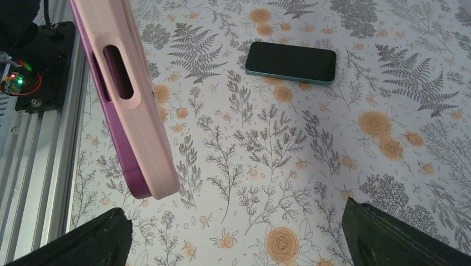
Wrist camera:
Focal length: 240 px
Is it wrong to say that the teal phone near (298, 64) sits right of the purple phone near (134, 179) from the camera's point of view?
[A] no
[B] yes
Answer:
A
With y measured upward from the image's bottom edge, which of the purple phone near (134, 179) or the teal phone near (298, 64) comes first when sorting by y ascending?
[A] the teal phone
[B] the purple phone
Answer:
B
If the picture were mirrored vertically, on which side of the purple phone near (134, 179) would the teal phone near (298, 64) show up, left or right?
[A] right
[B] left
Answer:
A
